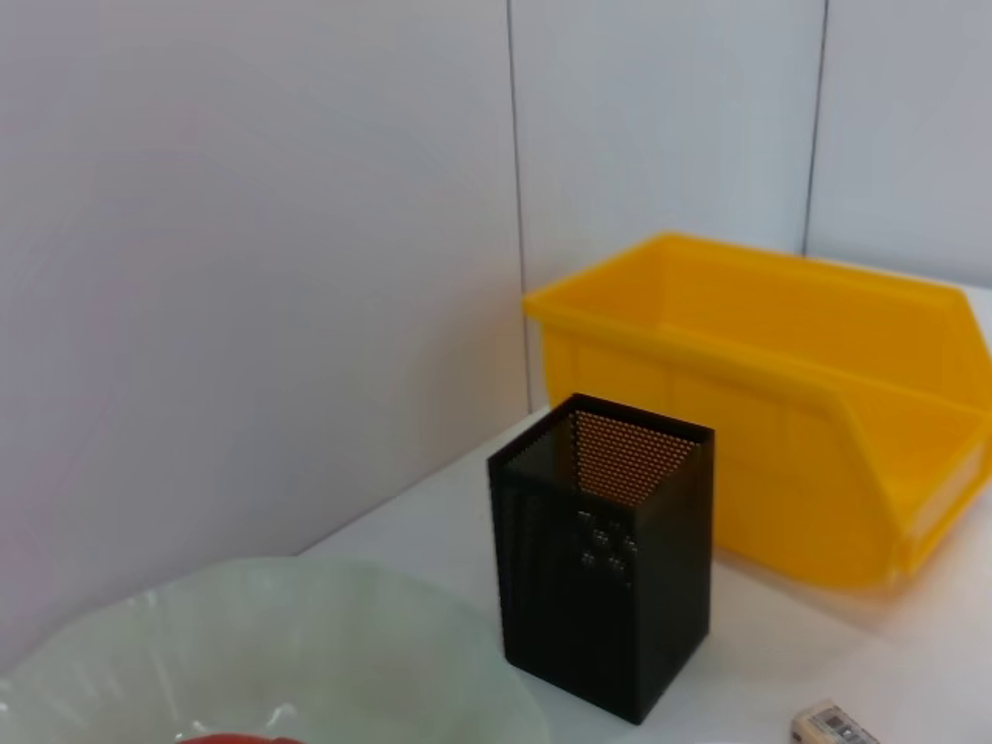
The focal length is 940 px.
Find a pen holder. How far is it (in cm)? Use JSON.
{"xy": [606, 577], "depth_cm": 37.4}
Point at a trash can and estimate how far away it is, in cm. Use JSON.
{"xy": [775, 408], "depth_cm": 42.7}
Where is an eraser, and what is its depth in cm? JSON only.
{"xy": [837, 723], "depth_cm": 38.2}
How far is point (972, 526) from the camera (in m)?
0.505
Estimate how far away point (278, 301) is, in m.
0.450
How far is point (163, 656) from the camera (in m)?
0.403
